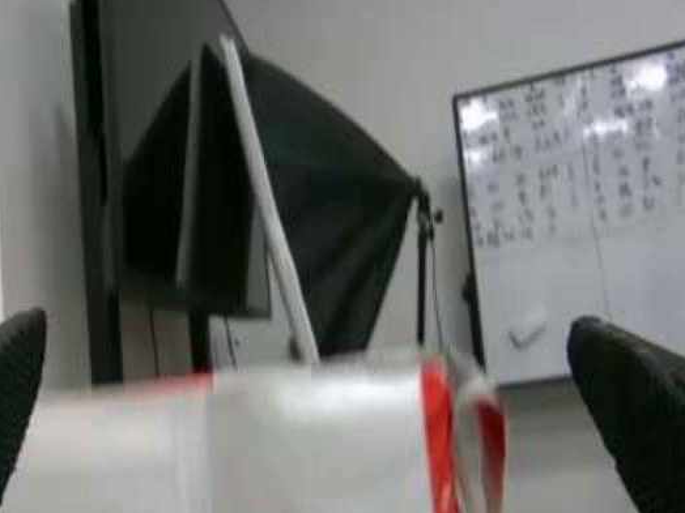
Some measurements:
lens-to-pixel (510,166) distance	2.53 metres
pixel (51,282) vs pixel (545,298) farther	pixel (545,298)
pixel (564,196) camera depth	2.50 metres
distance between pixel (634,281) and pixel (545,298)	0.30 metres
estimated 3D distance, pixel (611,205) to pixel (194,60)	1.81 metres
